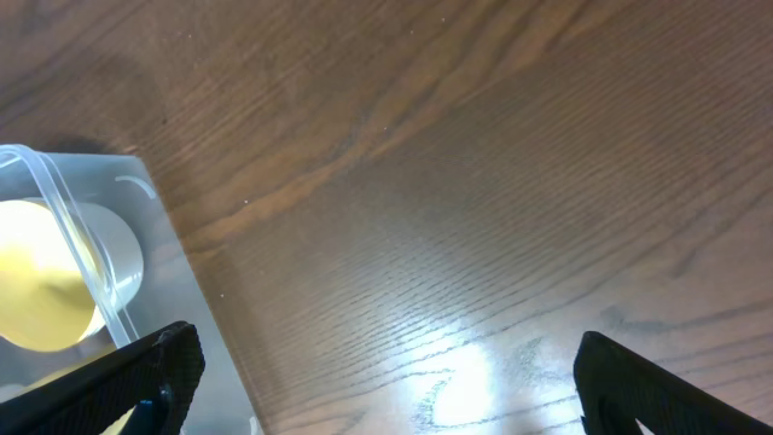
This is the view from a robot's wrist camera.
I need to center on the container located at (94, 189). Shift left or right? Left
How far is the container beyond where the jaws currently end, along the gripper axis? 18.4 cm
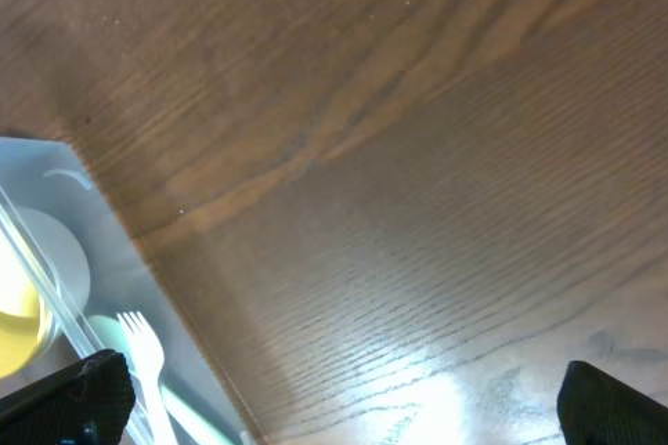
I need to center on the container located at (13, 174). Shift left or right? Left
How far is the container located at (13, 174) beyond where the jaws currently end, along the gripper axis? 22.3 cm
